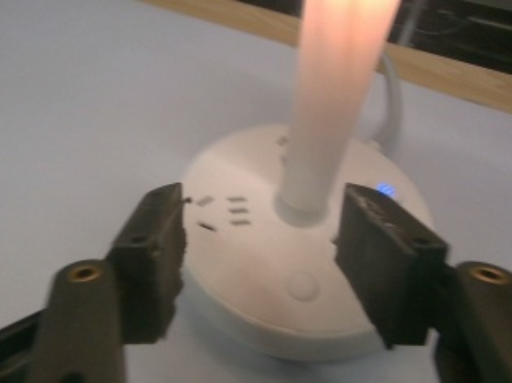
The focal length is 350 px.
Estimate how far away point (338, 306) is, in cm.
12.8
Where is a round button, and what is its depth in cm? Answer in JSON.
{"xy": [304, 286], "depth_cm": 13.3}
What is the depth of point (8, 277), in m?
0.17
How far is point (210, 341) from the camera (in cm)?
14.8
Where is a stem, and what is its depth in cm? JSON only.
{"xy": [325, 122], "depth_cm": 11.1}
